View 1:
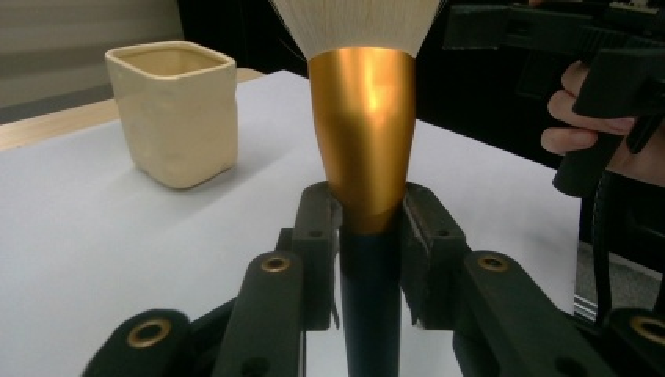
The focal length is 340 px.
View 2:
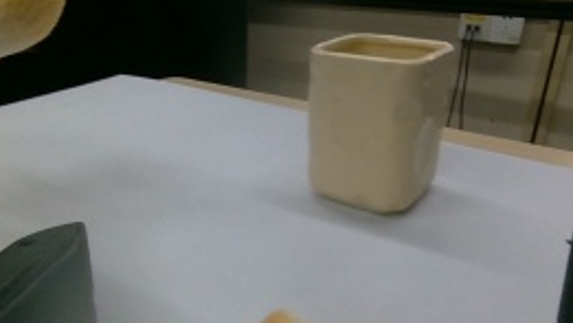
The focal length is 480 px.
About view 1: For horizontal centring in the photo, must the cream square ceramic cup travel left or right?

right

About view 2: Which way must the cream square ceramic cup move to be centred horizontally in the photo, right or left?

left

